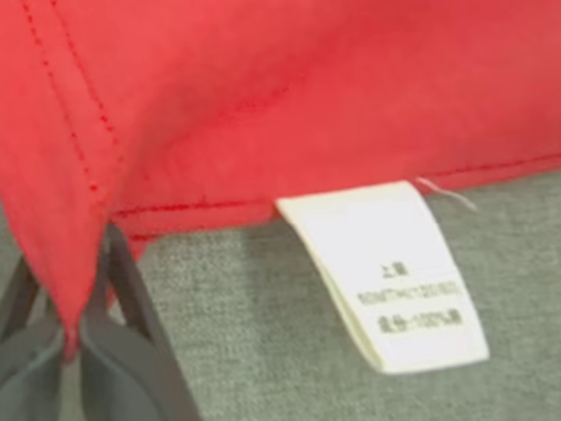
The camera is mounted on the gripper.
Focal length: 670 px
So how far is the surface at (229,141) from the surface at (72,125)? Give it in cm. Answer in JSON.
Answer:
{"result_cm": 3.0}
How far from the camera would you say the surface at (72,125) is? Give it in cm. Answer in JSON.
Answer:
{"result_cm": 10.7}
Camera distance of the surface at (139,196)? Give it in cm. Answer in JSON.
Answer:
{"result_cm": 11.2}
How far away from the viewer does the surface at (196,330) sit? Give it in cm. Answer in JSON.
Answer:
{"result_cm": 11.2}
